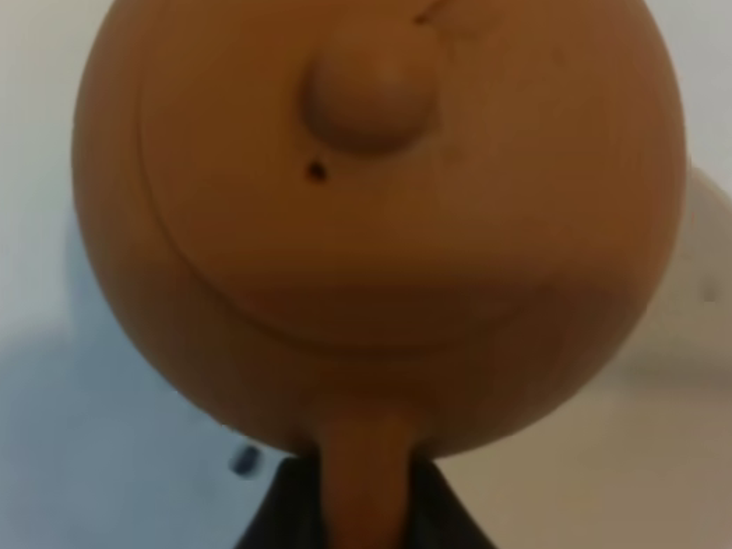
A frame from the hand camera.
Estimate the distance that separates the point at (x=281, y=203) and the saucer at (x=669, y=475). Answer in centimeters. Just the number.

13.4

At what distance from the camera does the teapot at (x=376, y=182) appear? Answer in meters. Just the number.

0.092

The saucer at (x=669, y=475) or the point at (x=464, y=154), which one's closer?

point at (x=464, y=154)

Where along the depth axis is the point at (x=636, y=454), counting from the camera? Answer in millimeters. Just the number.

191

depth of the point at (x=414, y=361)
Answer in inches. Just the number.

3.7

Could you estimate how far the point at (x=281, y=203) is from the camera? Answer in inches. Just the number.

3.7

